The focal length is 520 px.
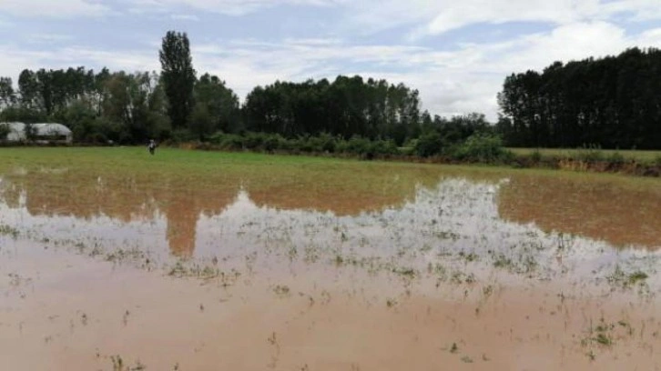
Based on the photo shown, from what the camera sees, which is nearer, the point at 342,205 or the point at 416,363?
the point at 416,363

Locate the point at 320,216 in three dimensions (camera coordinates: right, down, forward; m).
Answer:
(-0.26, 0.78, 12.91)

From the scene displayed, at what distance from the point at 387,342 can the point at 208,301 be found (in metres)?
2.31

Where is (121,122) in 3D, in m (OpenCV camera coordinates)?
(-23.83, -7.22, 59.34)

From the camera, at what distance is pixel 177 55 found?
205 ft

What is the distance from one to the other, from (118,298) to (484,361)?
429cm

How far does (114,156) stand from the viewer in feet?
119

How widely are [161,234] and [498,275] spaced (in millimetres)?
6452

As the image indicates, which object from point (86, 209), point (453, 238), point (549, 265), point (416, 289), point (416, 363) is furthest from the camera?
point (86, 209)

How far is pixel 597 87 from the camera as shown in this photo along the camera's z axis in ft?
171

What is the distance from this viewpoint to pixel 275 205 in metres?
14.8

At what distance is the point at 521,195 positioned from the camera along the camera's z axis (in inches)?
729

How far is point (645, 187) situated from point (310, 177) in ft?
45.9

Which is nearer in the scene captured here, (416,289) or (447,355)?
(447,355)

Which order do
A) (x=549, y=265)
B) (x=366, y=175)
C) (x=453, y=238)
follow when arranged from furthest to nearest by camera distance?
1. (x=366, y=175)
2. (x=453, y=238)
3. (x=549, y=265)

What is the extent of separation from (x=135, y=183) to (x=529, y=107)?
51567 millimetres

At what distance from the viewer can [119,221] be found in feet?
38.5

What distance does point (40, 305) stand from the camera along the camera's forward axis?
239 inches

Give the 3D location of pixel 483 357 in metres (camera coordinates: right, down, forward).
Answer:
(1.44, 1.62, 4.90)

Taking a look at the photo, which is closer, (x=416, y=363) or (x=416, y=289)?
(x=416, y=363)

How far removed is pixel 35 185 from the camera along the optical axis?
1861 centimetres

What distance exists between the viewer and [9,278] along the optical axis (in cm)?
716

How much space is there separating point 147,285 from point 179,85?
193ft
